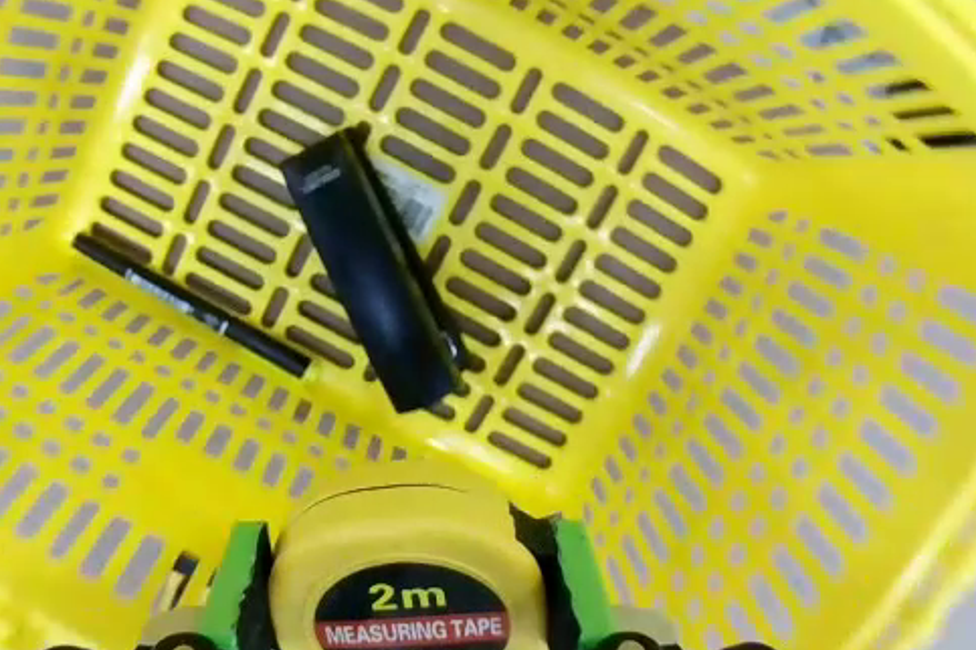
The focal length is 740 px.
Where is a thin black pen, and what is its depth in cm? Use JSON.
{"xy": [188, 307], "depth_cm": 32.4}
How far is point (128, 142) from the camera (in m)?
0.32
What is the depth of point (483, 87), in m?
0.30
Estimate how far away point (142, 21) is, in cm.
29.1
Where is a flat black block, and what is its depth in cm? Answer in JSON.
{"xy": [370, 267], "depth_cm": 27.6}
